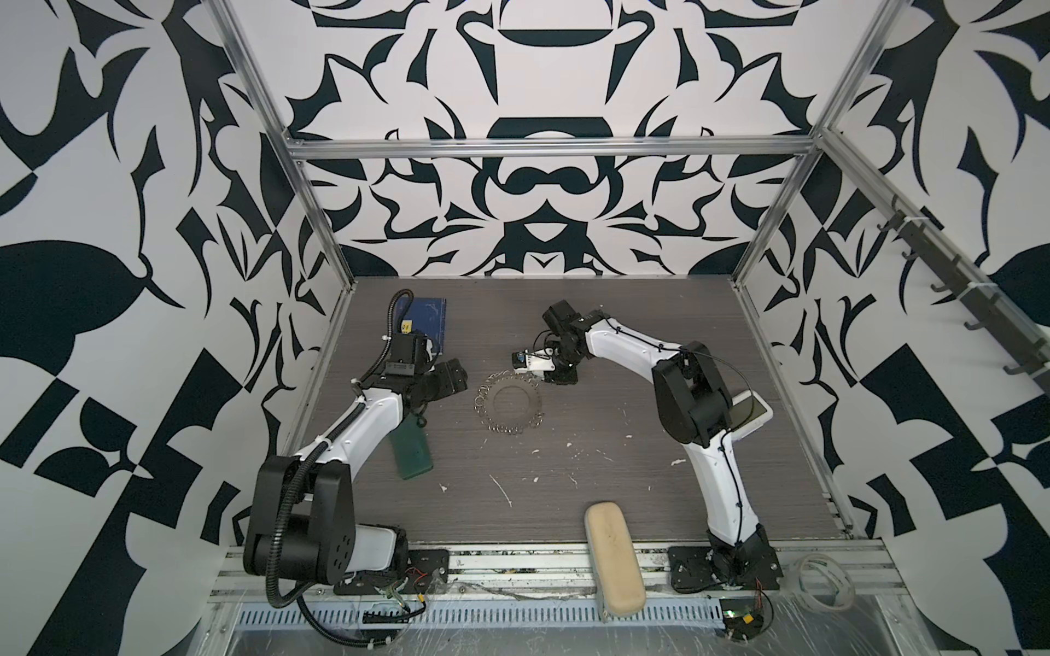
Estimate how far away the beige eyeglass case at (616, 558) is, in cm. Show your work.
Real span ≈ 8.5 cm
Edge pixels: (593, 562), (639, 554)
Span in the image = √((639 - 593)² + (562 - 554)²) = 47 px
Focal length ≈ 410 px
Depth = focal length · real span / span in the image = 410 · 8.5 / 47 = 74.1 cm
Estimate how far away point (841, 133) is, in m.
0.884
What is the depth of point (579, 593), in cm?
73.7
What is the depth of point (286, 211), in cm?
97.2
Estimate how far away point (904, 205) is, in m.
0.723
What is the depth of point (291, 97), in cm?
88.0
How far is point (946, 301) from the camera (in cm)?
66.7
